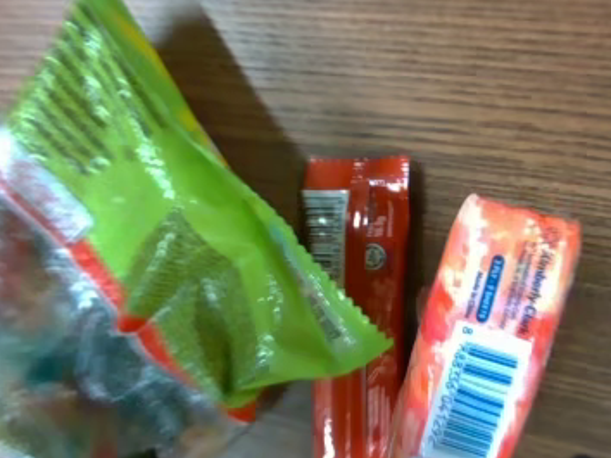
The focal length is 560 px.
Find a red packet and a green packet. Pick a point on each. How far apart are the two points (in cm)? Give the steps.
Red packet: pixel (513, 248), depth ≈ 11.4 cm
Green packet: pixel (102, 165), depth ≈ 16.9 cm
Gap across the image ≈ 11.3 cm
Depth gap = 16.9 − 11.4 = 5.5 cm
Distance = √(gap across the image² + depth gap²) = √(11.3² + 5.5²) = 12.6 cm
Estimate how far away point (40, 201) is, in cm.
17.4
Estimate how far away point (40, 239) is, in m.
0.177
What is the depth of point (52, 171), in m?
0.172
